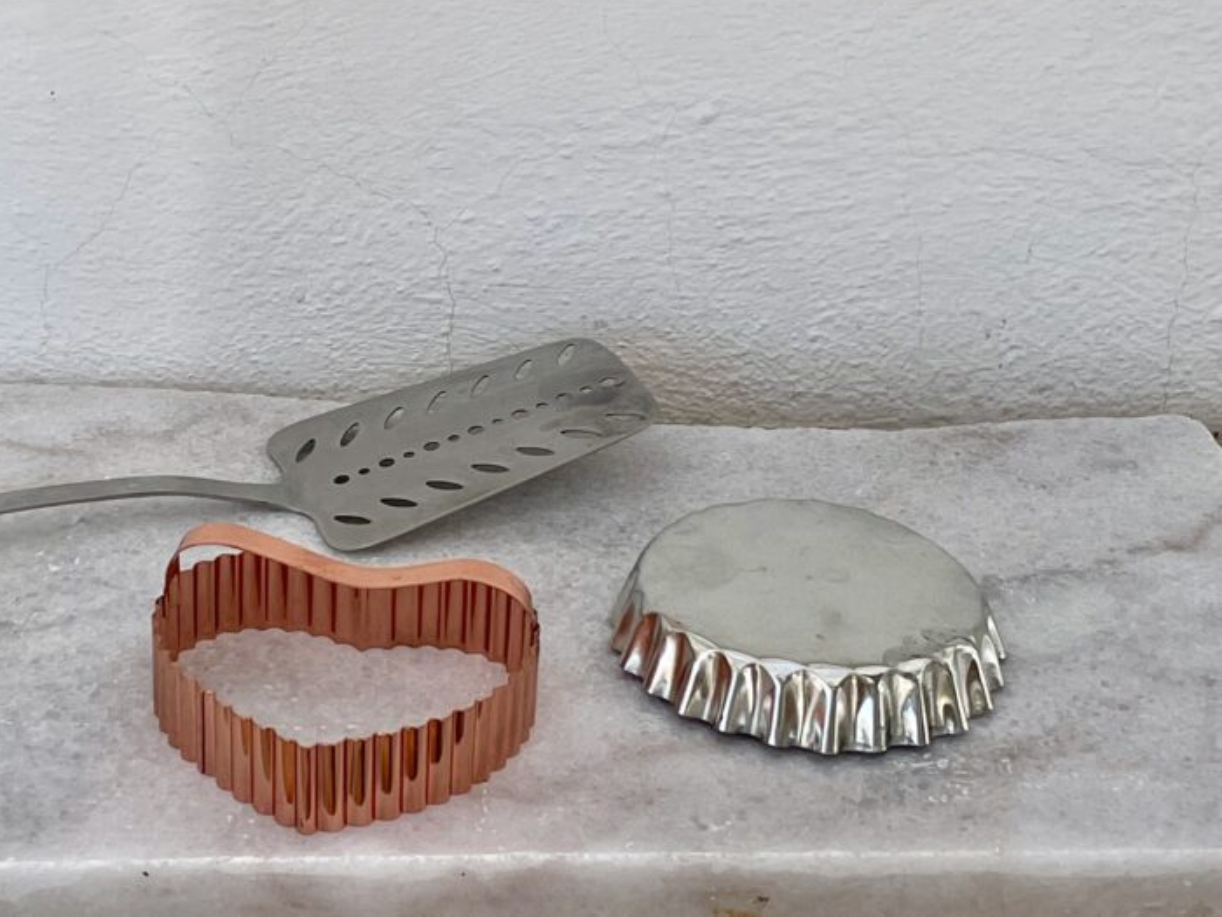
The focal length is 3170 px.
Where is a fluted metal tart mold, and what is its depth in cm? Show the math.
Location: (798, 678)
Edge pixels: (617, 610), (1002, 671)
Span in the image = sqrt((1002 - 617)**2 + (671 - 610)**2) = 390 px
Physical span ~ 10.4 cm
Depth = focal length * physical span / span in the image = 3170 * 10.4 / 390 = 84.5 cm
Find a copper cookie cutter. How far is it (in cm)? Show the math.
Location: (360, 626)
Edge pixels: (157, 647), (536, 701)
Span in the image = sqrt((536 - 157)**2 + (701 - 647)**2) = 383 px
Physical span ~ 10.2 cm
Depth = focal length * physical span / span in the image = 3170 * 10.2 / 383 = 84.4 cm
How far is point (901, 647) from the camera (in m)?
0.843
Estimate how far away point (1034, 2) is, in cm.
98.5
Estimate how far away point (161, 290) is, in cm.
102.7
